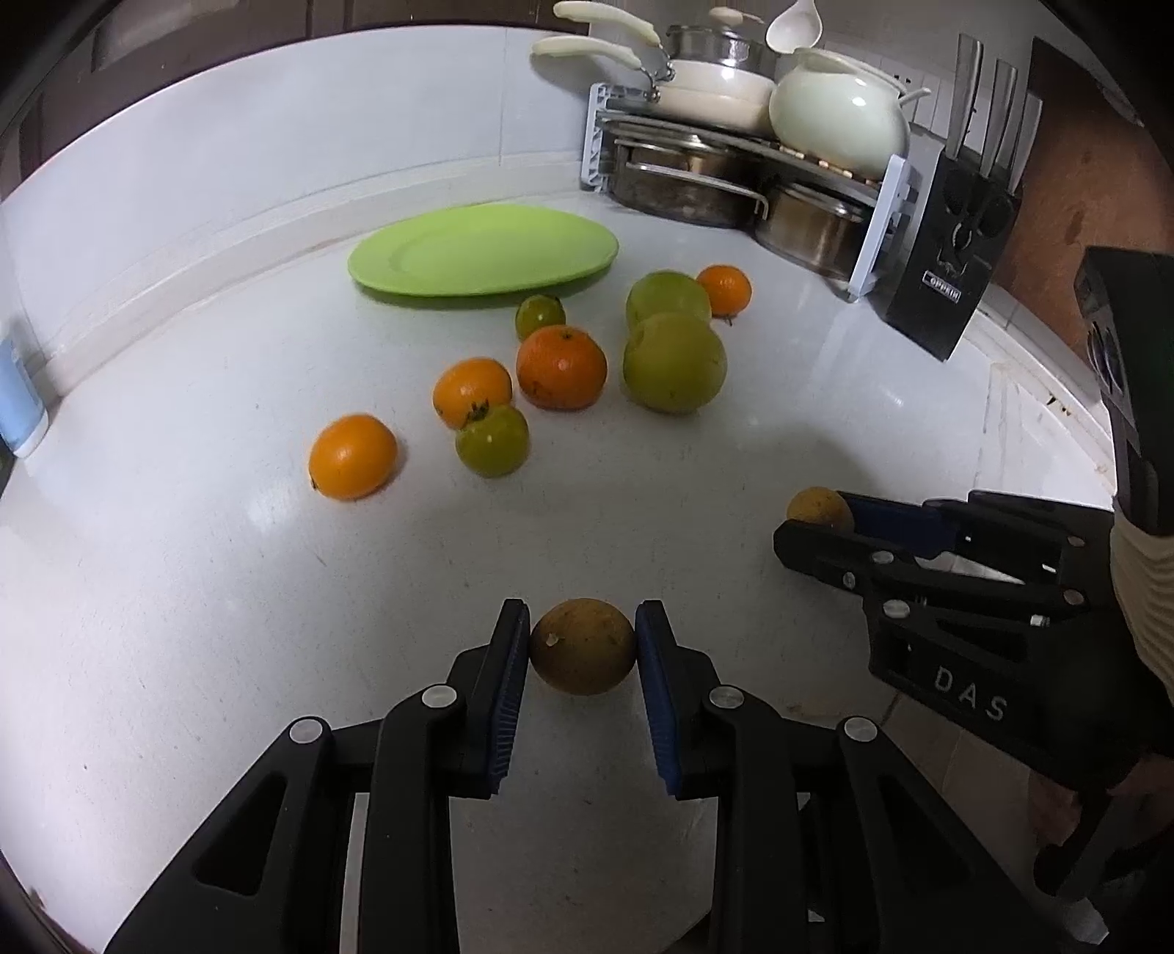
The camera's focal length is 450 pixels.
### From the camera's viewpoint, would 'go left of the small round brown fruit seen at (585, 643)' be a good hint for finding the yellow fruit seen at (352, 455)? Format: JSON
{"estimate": "yes"}

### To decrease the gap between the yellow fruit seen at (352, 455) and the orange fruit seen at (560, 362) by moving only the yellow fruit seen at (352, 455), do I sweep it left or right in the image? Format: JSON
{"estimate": "right"}

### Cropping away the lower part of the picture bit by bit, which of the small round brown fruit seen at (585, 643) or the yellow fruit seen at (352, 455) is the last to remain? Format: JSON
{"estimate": "the yellow fruit"}

